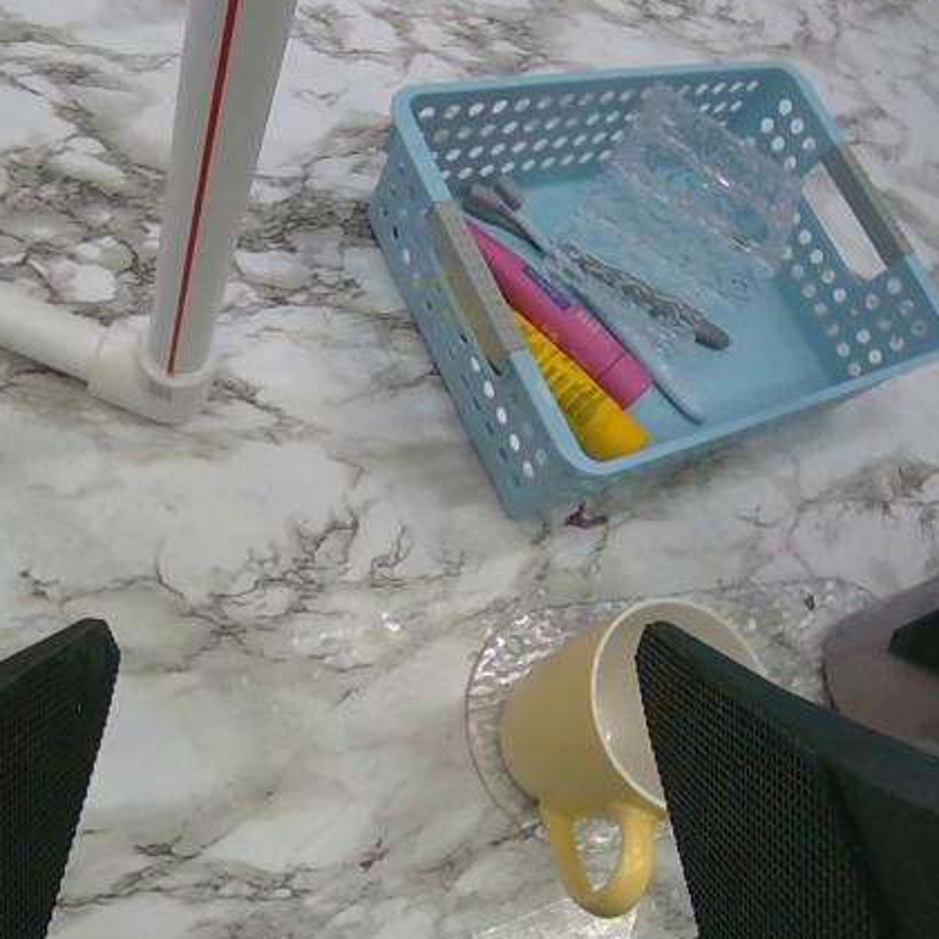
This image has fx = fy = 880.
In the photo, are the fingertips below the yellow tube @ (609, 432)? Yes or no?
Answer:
yes
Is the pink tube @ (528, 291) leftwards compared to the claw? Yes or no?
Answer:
no
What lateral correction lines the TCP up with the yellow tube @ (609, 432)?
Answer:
right by 0.107 m
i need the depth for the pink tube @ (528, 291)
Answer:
0.467 m
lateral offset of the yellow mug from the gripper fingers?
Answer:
right by 0.067 m
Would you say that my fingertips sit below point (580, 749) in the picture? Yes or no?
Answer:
no
